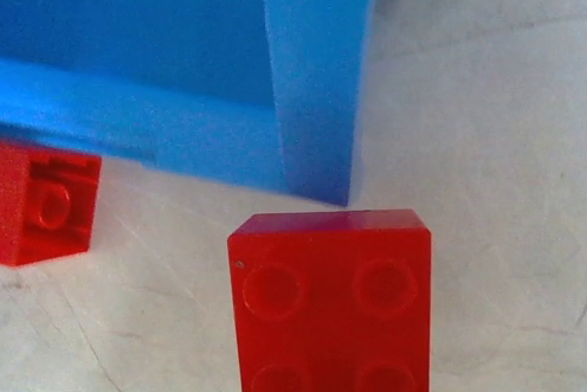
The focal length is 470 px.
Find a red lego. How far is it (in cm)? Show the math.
Pixel: (331, 287)
Edge pixels: (240, 373), (427, 373)
Span in the image = 427 - 240 = 187 px
Actual span ~ 3.1 cm
Distance = focal length * actual span / span in the image = 470 * 3.1 / 187 = 7.8 cm
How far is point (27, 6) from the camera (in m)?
0.142
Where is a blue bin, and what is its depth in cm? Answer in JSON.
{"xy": [215, 74], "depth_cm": 13.9}
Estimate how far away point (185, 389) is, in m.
0.155
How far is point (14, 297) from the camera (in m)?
0.157
